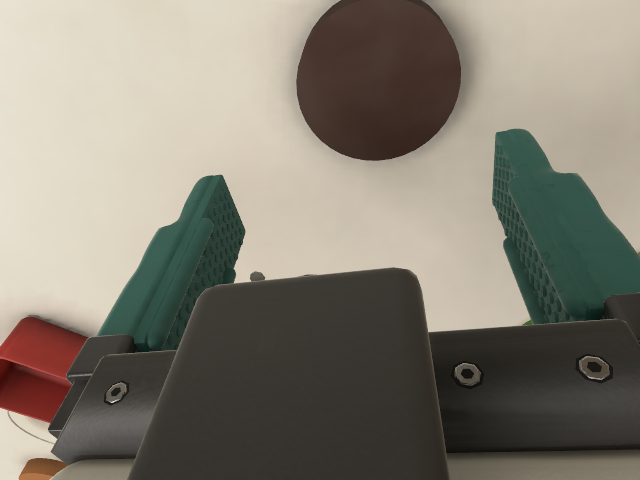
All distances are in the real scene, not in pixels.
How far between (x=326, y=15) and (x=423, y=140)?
7.8 centimetres

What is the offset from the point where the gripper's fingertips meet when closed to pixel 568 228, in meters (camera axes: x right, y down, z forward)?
(0.043, 0.017, -0.059)

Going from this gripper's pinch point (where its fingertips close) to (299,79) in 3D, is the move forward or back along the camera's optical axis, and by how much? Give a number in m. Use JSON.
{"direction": "forward", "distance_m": 0.053}

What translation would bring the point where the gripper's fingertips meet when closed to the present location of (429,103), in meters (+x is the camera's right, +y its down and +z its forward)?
(0.041, -0.049, 0.056)

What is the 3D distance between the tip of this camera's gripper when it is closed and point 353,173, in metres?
0.111

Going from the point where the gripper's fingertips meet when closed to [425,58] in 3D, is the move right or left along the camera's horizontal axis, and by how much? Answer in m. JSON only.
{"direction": "right", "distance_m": 0.036}

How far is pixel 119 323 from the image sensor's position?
105mm

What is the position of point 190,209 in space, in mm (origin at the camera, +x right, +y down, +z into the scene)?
(-43, -10, 141)

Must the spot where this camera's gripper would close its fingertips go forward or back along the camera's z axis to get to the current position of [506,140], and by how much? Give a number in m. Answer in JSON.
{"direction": "back", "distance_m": 0.024}

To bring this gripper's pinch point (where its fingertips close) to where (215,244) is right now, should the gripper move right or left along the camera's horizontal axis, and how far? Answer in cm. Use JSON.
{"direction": "left", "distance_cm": 4.9}

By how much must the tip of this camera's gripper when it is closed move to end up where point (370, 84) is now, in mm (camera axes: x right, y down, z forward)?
(11, -57, 52)

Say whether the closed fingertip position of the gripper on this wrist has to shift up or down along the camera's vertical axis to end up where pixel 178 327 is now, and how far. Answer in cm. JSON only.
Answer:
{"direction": "down", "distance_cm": 4.3}

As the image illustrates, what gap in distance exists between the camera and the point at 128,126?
0.836ft

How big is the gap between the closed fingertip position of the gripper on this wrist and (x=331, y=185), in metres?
0.116

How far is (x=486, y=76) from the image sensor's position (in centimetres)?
22.2

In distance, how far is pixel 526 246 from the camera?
0.389 feet

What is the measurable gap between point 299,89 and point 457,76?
0.251ft

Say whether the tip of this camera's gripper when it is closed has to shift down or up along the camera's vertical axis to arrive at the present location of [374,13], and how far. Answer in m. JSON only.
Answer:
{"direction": "up", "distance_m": 0.081}

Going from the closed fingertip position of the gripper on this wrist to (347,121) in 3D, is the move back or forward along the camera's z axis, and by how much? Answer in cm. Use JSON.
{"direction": "forward", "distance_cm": 6.5}

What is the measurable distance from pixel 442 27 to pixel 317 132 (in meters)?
0.077
